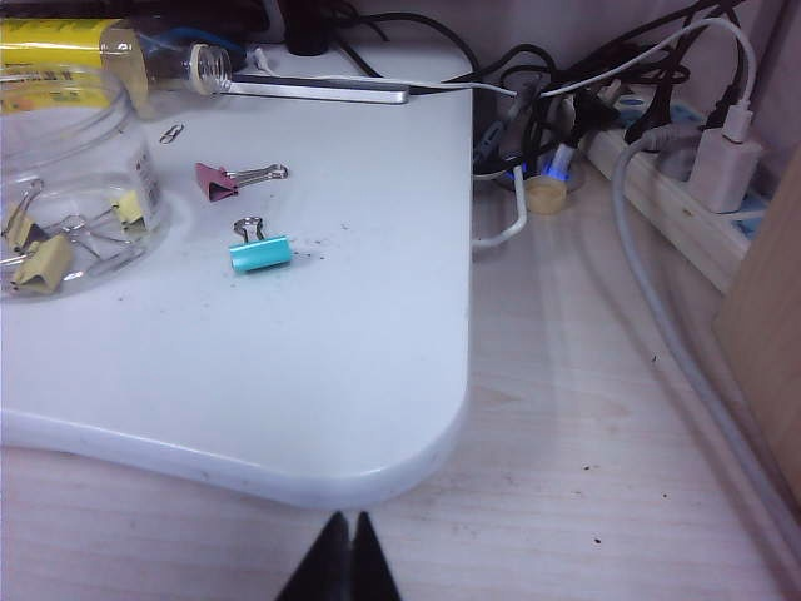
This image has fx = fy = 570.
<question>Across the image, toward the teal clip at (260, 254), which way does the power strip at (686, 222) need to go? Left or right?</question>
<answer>left</answer>
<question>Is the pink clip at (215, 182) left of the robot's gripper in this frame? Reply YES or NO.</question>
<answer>YES</answer>
